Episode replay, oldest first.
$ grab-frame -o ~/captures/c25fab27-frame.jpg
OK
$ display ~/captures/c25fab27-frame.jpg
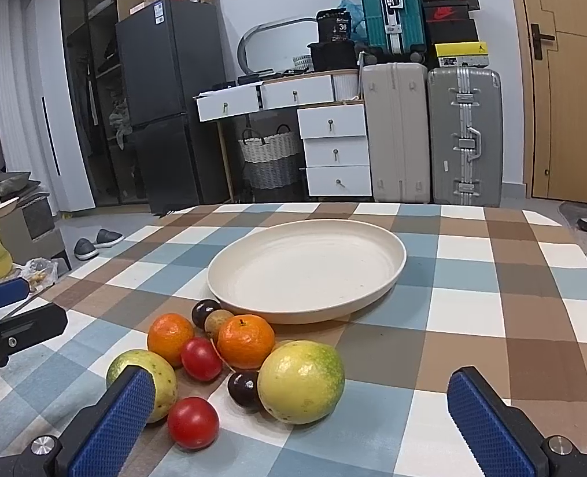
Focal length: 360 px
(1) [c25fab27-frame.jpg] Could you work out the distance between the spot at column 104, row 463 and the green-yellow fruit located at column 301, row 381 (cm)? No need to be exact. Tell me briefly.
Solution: About 14 centimeters.
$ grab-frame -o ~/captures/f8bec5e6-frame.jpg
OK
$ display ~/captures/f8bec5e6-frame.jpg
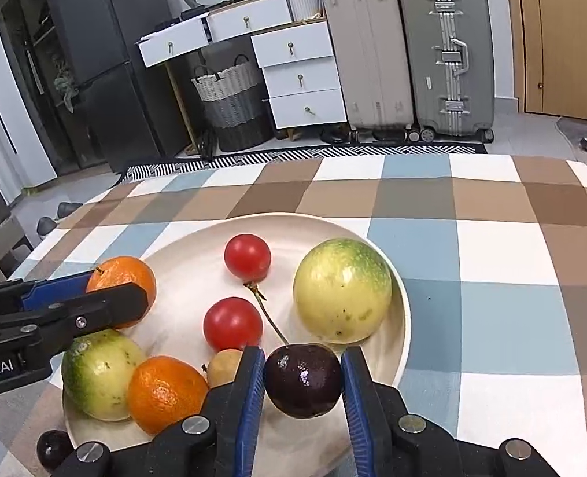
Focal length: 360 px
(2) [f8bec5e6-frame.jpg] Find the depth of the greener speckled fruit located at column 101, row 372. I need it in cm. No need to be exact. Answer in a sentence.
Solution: The greener speckled fruit located at column 101, row 372 sits about 15 centimeters away.
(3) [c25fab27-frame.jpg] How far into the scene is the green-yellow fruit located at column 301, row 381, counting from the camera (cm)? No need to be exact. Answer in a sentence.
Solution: It's 19 centimeters away.
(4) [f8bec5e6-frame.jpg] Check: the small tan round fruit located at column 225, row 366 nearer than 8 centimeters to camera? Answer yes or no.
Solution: No
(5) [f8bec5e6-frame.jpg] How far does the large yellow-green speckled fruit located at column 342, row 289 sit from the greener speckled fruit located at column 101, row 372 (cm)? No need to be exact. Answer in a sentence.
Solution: It's about 13 centimeters.
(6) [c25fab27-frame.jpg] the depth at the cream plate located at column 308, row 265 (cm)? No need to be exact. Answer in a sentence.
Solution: That's 41 centimeters.
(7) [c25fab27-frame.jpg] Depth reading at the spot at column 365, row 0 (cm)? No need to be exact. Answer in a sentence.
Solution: It's about 164 centimeters away.
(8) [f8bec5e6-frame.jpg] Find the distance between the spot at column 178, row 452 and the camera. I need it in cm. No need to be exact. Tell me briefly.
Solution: 6 centimeters.
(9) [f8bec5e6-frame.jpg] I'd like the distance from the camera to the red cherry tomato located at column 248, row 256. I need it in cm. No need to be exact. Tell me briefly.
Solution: About 24 centimeters from the camera.
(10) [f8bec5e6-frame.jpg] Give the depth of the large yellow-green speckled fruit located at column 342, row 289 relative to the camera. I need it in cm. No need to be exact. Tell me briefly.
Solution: Maybe 16 centimeters.
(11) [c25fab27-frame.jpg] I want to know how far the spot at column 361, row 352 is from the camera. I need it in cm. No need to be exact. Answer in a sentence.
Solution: I'd say 27 centimeters.
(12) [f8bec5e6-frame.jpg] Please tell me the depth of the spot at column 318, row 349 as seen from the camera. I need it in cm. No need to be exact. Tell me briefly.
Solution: Roughly 12 centimeters from the viewpoint.
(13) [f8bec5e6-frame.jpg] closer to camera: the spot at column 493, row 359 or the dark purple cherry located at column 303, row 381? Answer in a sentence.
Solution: The closer one is the dark purple cherry located at column 303, row 381.
